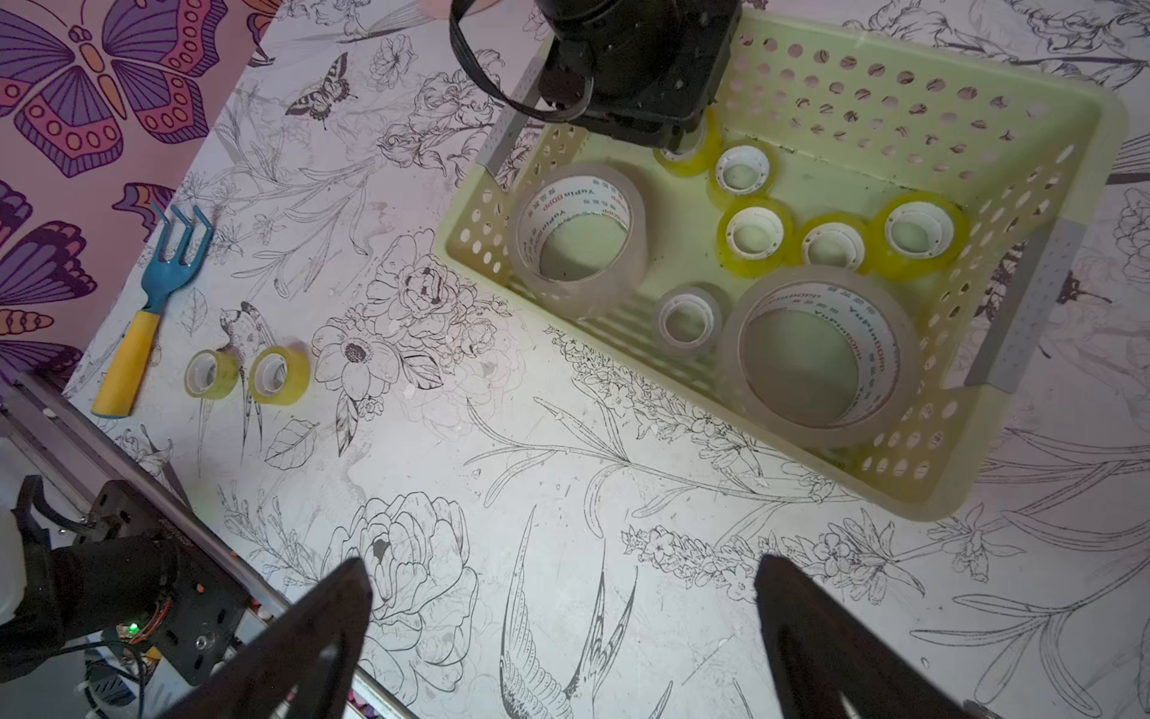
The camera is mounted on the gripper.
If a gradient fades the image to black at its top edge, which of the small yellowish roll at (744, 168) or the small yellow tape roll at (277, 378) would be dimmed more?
the small yellowish roll
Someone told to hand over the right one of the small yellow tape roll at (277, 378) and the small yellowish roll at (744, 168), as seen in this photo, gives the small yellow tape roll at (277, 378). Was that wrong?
yes
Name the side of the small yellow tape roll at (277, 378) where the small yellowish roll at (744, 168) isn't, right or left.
left
